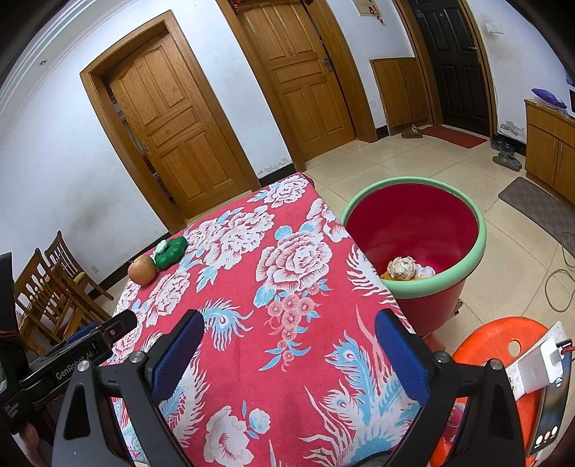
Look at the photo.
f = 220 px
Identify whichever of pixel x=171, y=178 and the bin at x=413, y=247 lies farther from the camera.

Pixel x=171, y=178

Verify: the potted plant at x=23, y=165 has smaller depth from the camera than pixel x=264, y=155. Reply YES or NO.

There isn't a potted plant in this view.

